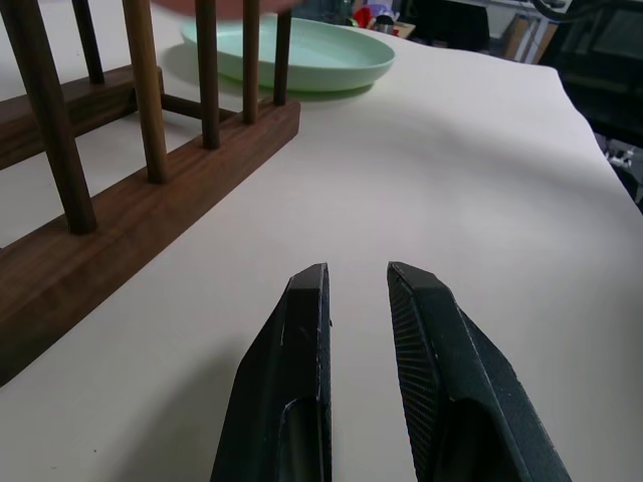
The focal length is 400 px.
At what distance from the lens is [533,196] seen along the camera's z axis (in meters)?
0.23

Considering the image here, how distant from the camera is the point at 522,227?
20.0 centimetres

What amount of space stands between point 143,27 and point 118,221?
0.204ft

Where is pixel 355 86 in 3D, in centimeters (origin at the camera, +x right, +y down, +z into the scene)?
(2.7, -12.5, 31.9)

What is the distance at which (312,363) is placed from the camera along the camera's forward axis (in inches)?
2.53

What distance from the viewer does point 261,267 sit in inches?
5.90

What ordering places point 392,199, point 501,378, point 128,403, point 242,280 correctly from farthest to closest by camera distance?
point 392,199 > point 242,280 > point 128,403 > point 501,378

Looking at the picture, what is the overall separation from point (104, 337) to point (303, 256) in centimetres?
7.4

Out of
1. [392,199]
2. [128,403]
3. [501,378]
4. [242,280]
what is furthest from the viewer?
[392,199]

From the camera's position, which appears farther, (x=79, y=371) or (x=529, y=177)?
(x=529, y=177)

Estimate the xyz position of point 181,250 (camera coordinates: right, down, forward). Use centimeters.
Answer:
(-5.4, 0.3, 15.2)

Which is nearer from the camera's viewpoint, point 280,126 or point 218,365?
point 218,365

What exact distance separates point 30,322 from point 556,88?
52.6 cm

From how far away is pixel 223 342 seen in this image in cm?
12.1

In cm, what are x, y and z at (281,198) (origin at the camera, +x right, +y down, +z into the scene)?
(-1.9, -2.1, 19.1)

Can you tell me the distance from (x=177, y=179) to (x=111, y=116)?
0.11 metres

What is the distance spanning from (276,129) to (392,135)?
9.0cm

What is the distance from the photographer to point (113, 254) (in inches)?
5.02

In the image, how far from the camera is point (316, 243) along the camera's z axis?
0.17 m

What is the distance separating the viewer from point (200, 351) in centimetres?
11.7

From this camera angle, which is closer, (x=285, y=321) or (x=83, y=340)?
(x=285, y=321)

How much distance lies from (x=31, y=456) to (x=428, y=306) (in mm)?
94

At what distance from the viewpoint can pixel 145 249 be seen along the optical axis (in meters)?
0.14
